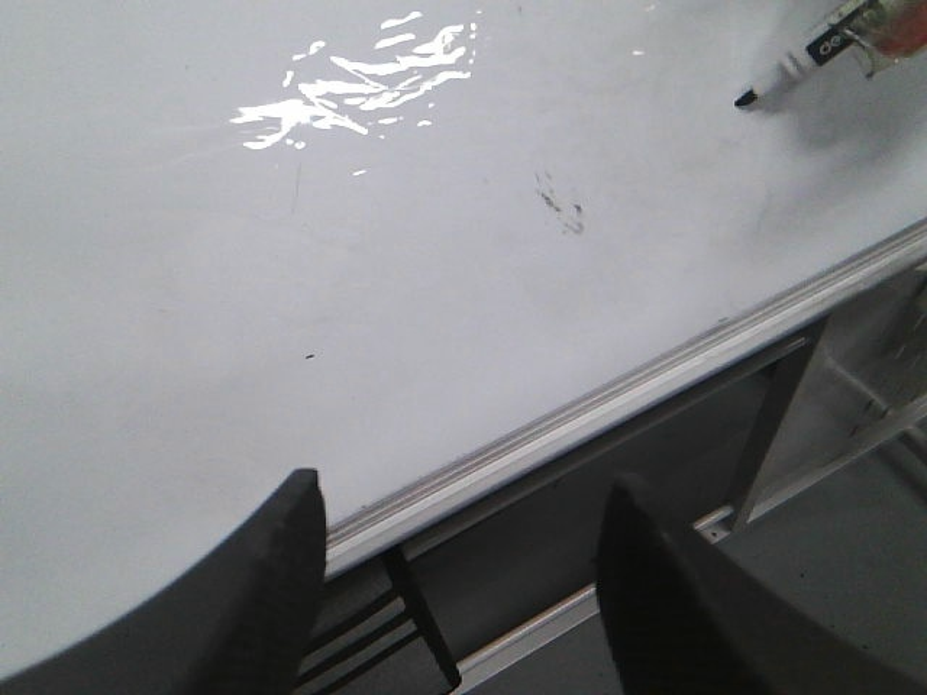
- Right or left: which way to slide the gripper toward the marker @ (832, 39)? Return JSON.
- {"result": "right"}
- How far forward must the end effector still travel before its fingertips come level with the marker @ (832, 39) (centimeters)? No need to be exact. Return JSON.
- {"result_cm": 20}
